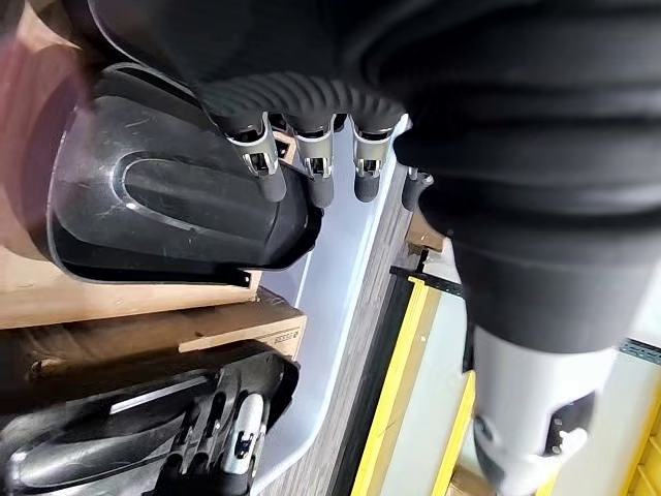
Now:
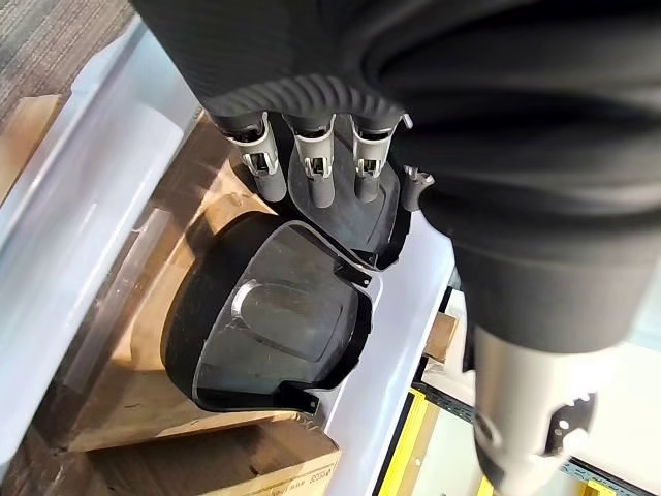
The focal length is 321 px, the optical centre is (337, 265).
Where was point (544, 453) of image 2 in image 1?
on the gripper
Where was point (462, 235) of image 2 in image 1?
on the gripper
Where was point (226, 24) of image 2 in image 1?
on the gripper
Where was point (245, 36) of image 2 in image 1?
on the gripper
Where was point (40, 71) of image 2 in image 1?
out of view
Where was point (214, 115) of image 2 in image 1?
on the gripper
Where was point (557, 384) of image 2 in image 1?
on the gripper
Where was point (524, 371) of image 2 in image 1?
on the gripper
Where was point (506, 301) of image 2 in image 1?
on the gripper
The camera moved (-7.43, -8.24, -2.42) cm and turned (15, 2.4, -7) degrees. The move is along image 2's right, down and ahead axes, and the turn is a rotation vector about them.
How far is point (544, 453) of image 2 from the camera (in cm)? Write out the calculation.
Same point in image 1: it moves with the camera, so can't triangulate
Estimated depth: about 6.9 cm
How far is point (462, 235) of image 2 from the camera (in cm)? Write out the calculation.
Same point in image 1: it moves with the camera, so can't triangulate
Estimated depth: about 6.2 cm
